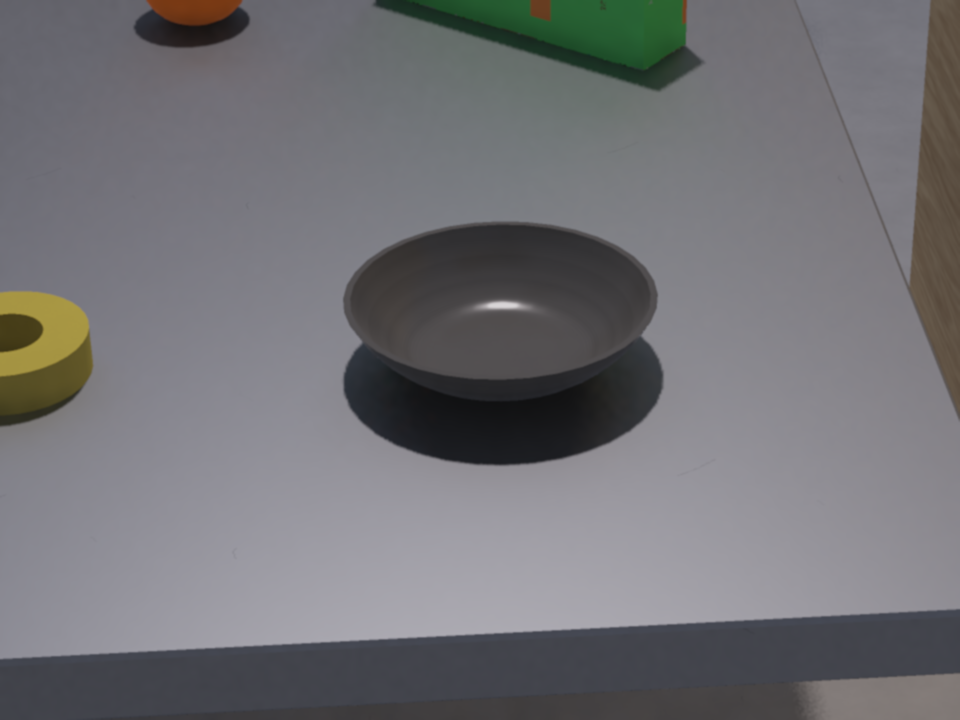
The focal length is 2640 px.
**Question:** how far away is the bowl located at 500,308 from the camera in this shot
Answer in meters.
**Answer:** 1.2 meters.

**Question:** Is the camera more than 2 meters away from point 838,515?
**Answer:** No.

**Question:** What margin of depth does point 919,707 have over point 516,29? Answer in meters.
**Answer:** 0.6 meters.

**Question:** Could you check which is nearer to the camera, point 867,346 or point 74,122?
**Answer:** Point 867,346.

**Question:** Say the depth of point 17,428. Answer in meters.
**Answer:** 1.1 meters.

